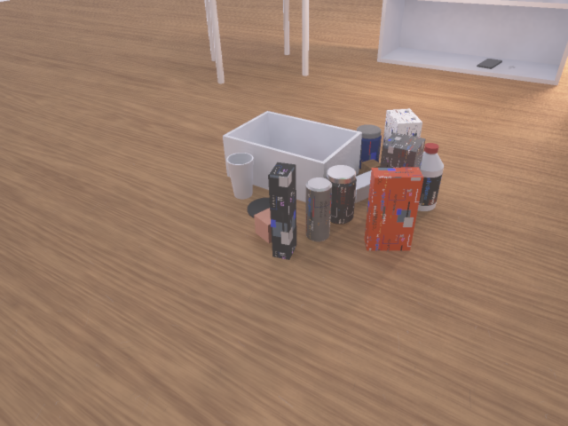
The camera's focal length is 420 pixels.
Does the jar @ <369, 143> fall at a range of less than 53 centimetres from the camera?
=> No
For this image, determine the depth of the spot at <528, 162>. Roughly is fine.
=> Roughly 117 centimetres
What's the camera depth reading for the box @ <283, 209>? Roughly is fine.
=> Roughly 79 centimetres
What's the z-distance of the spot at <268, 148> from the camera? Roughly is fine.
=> Roughly 102 centimetres
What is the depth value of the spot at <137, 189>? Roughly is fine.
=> Roughly 111 centimetres
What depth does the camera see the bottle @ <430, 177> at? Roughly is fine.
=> Roughly 94 centimetres
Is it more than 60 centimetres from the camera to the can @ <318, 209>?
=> Yes
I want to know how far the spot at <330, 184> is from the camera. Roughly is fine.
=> Roughly 85 centimetres
